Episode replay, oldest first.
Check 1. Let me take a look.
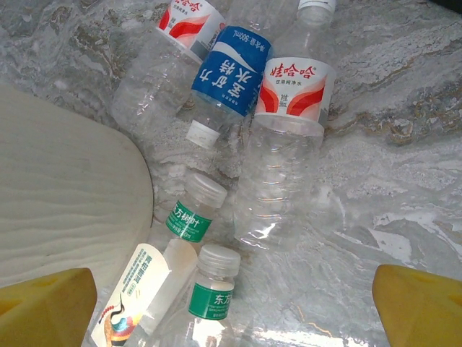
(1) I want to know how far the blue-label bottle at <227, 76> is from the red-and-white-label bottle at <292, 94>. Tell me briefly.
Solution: 0.066 m
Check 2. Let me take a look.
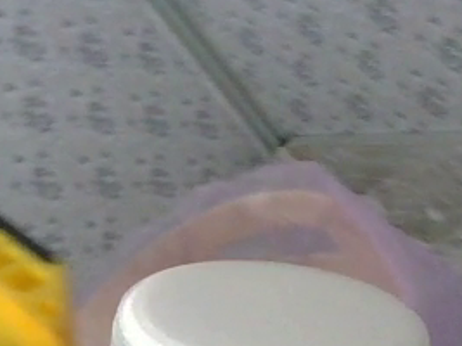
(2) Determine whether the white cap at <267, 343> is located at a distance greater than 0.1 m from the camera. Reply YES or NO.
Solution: NO.
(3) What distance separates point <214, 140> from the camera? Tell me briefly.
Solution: It's about 1.037 m away.
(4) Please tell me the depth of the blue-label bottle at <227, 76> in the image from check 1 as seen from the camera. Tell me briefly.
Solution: About 0.253 m from the camera.
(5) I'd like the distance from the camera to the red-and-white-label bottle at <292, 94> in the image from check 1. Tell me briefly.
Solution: It's 0.221 m away.
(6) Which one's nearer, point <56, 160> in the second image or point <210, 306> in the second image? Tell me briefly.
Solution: Looks like point <210, 306> in the second image.
